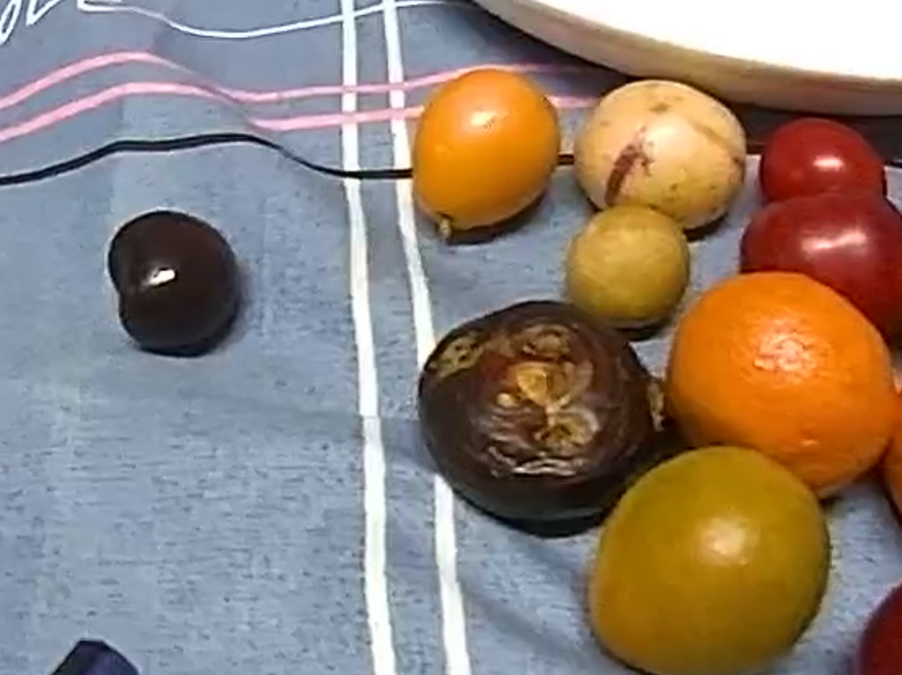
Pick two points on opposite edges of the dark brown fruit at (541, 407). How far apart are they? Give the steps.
Real size ~ 4.3 cm
Opposite edges: (457, 493), (618, 331)
Size in the image = sqrt((618 - 457)**2 + (493 - 331)**2) = 228 px
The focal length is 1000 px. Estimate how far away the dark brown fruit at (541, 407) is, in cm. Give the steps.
Depth = focal length * real size / size in the image = 1000 * 4.3 / 228 = 18.9 cm
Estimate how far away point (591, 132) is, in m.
0.235
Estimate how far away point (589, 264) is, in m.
0.213
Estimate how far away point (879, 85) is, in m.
0.236
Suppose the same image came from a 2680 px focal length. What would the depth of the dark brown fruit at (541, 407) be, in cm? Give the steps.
Depth = focal length * real size / size in the image = 2680 * 4.3 / 228 = 50.5 cm
